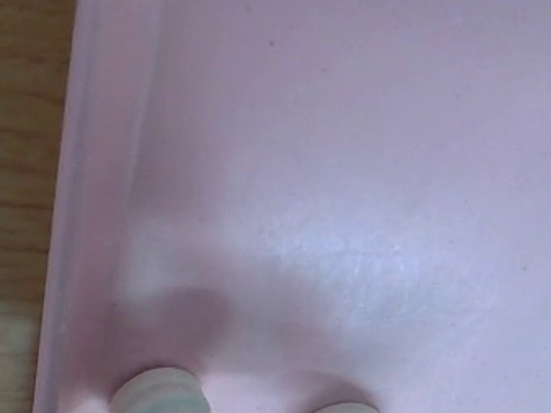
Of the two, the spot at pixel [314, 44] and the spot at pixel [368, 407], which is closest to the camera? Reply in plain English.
That would be the spot at pixel [314, 44].
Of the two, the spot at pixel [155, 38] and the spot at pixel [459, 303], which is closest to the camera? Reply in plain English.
That would be the spot at pixel [155, 38].
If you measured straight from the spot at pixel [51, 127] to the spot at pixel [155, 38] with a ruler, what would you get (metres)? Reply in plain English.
I get 0.018 meters.
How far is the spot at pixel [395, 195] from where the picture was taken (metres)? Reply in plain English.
The depth is 0.096 meters.
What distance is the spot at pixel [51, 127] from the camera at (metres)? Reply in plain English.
I'd estimate 0.081 meters.
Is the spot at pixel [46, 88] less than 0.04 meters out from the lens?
no
